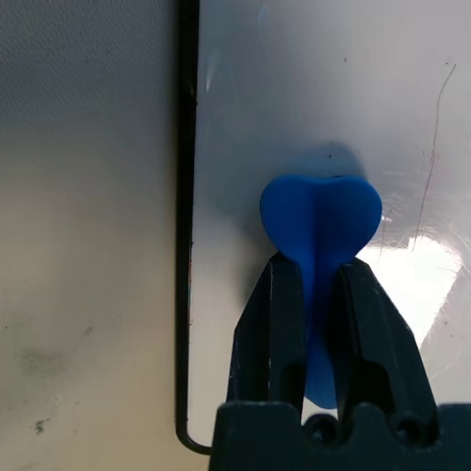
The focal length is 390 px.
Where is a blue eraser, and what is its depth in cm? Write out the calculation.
Position in the image: (320, 221)
Edge pixels: (317, 404), (321, 178)
Size in the image = sqrt((321 - 317)^2 + (404 - 178)^2) = 226 px
Real size: about 6.9 cm
Distance from the camera = focal length * real size / size in the image = 390 * 6.9 / 226 = 11.9 cm
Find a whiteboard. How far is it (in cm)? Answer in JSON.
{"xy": [318, 87], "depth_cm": 11.2}
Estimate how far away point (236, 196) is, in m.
0.126
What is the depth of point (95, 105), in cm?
10.3
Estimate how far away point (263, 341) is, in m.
0.085
